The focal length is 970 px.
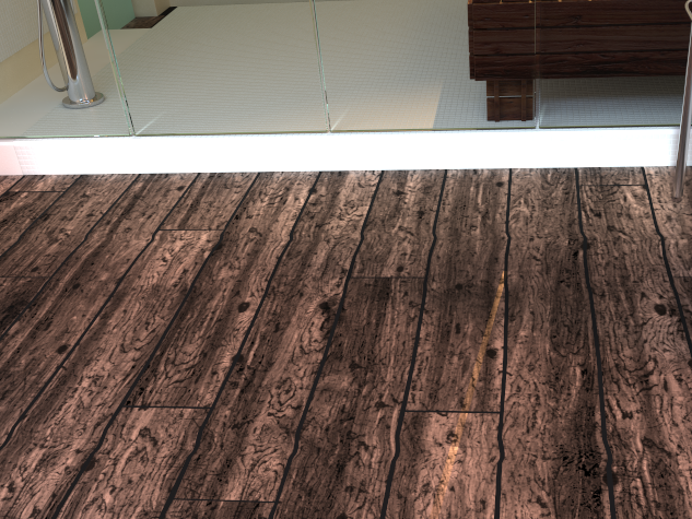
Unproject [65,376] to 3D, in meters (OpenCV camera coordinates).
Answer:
(-0.66, 0.28, 2.33)

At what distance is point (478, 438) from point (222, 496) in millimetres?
530

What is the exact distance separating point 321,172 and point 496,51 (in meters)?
0.71

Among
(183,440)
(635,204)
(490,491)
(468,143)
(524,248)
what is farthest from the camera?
(468,143)

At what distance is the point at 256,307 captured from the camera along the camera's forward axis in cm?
253

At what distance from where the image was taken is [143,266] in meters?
2.80

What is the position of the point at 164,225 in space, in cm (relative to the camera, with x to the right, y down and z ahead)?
(-56, -10, 303)

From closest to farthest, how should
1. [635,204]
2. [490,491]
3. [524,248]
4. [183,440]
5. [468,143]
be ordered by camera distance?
1. [490,491]
2. [183,440]
3. [524,248]
4. [635,204]
5. [468,143]

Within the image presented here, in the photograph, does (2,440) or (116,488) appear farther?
(2,440)

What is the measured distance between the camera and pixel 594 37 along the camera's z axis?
2.95m

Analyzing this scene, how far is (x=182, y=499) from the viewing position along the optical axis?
1.91m

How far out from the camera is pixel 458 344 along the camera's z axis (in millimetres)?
2291

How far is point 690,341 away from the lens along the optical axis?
221cm

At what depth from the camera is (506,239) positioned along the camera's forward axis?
274 centimetres

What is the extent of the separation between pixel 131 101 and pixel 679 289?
6.22 feet

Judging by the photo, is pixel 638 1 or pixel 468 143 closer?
pixel 638 1

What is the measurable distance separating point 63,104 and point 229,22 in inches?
26.4

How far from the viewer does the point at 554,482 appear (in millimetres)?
1845

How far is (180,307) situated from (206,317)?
0.10 meters

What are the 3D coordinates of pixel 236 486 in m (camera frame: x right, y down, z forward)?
(-0.22, 0.45, 1.93)

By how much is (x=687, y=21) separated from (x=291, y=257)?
138 centimetres

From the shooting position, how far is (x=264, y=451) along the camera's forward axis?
201cm

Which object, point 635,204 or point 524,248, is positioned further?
point 635,204
